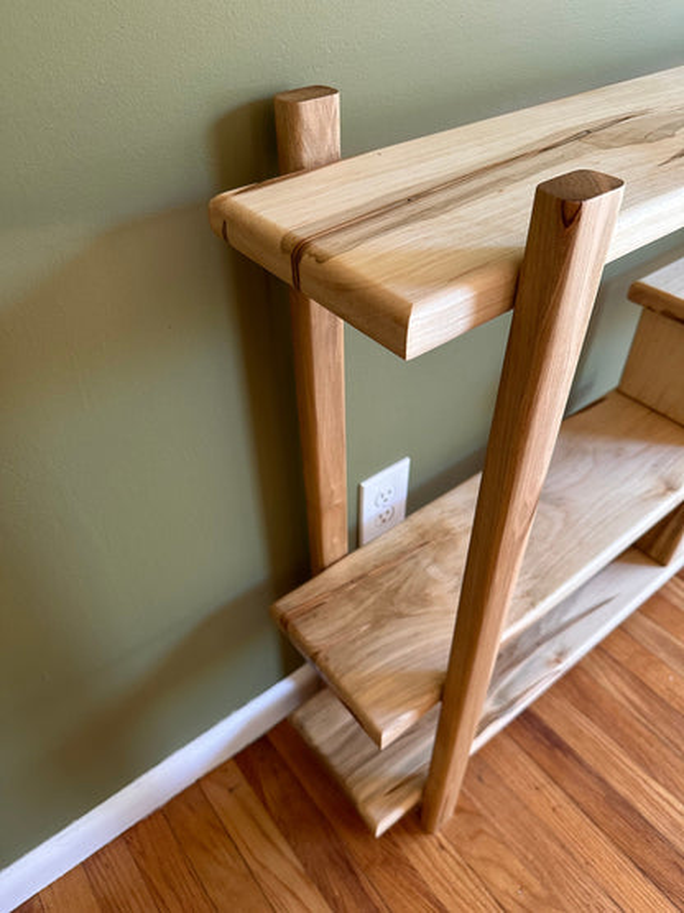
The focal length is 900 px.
how wide would u say the outlet cover plate is
I need it in cm.
=> 6.3 cm
How far does the rounded post top at (581, 185) lie from the point of view of this shot? I need it in cm.
=> 52.9 cm
If I'm looking through this camera, how far away is the outlet cover plate? I need it in cm.
=> 109.1 cm
how big is the outlet cover plate lengthwise
I need it in cm.
=> 11.6 cm
How long is the rounded post top at (581, 185), as best you can tell? I need it in cm.
=> 5.0 cm
